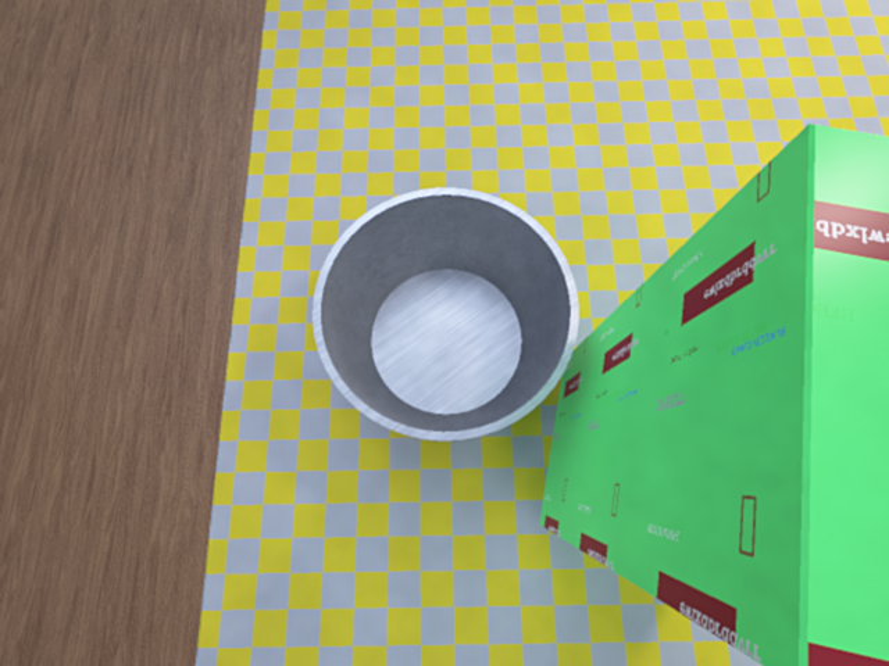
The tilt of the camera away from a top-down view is 16°.
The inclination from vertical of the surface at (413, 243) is 16°.
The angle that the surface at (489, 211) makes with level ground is 88°.
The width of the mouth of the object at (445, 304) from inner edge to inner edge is 13 centimetres.
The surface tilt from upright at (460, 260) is 25°.
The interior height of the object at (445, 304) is 7 centimetres.
